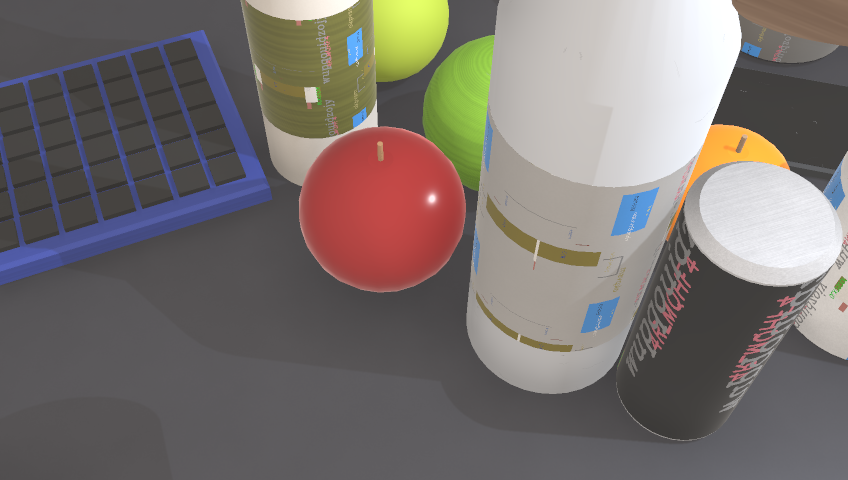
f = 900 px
### distance the point at (383, 180) and the can @ (725, 295)
(in inches) Tell me briefly.
They're about 6.1 in apart.

### So how far away from us is the point at (383, 180) in this picture, in inches? Tell me briefly.
Close to 15.3 in.

### How far does the camera sit from the can @ (725, 295), in inches? Tell me briefly.
11.9 in, roughly.

### The point at (684, 120) or the point at (397, 169), which one's closer? Tell me briefly.
I'd say the point at (684, 120).

### Between the point at (397, 169) and the point at (595, 407), how far is it, in inches? Tell me briefly.
My estimate is 5.5 in.

### Tell me the distance from the camera to the point at (595, 407). (in inches) Tell me briefly.
16.0 in or so.

### Any idea how far the point at (400, 197) is from the point at (684, 120), in inches? Tell me briefly.
It's about 5.9 in.

### Estimate the true distance between the point at (524, 299) and the point at (272, 441). (in inches) Tell me briefly.
About 5.2 in, straight-line.

